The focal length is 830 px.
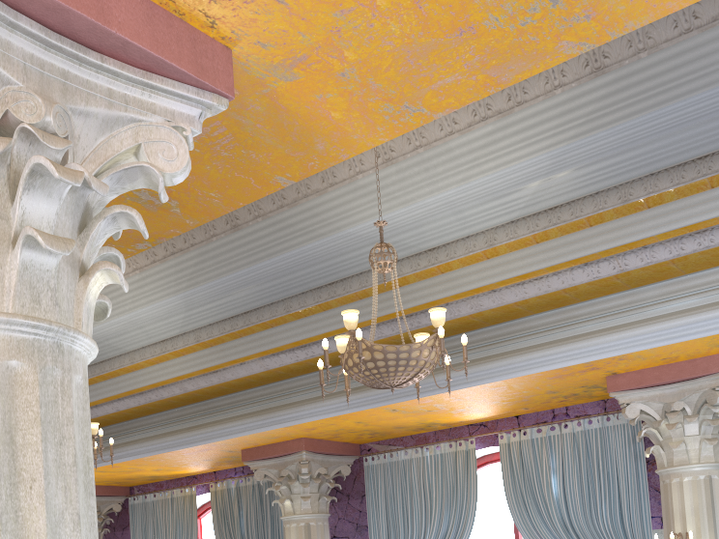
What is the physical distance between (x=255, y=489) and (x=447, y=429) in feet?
10.4

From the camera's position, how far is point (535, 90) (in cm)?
608

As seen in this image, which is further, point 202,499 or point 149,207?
point 202,499

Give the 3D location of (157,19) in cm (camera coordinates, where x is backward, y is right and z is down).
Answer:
(-256, -54, -64)

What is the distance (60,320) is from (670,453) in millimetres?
6167

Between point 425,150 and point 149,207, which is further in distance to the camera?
point 425,150

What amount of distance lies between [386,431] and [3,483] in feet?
25.3

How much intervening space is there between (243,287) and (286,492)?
290 cm

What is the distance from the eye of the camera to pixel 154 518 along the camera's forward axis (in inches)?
490

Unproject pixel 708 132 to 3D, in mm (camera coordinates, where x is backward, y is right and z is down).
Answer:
(-5837, 2296, -865)

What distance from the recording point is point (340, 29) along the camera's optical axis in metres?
2.72

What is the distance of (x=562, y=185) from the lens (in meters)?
6.43

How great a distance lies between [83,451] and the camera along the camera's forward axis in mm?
2279

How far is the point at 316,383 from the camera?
29.1 feet

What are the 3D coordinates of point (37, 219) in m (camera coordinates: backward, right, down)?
(-2.30, -0.83, -0.11)

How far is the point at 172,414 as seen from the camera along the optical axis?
407 inches

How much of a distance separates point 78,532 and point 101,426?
30.9ft

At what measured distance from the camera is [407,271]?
7.27 m

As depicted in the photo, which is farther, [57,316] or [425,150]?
[425,150]

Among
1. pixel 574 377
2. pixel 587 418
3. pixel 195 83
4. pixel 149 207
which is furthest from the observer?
pixel 587 418

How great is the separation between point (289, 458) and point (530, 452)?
2.89 meters

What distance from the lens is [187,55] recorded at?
8.58ft

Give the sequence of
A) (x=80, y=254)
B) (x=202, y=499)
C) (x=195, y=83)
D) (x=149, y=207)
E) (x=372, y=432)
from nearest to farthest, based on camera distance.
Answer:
(x=80, y=254), (x=195, y=83), (x=149, y=207), (x=372, y=432), (x=202, y=499)
